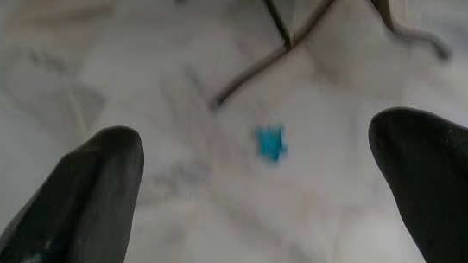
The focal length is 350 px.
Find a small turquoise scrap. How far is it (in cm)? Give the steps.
Pixel: (272, 148)
Opposite edges: (268, 125), (274, 162)
Span in pixels = sqrt((274 - 268)^2 + (162 - 125)^2) = 37 px
True span ≈ 9.1 cm
Distance = focal length * true span / span in pixels = 350 * 9.1 / 37 = 86.1 cm
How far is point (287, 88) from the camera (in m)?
0.883
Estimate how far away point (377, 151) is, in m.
0.100
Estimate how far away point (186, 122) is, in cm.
85.7
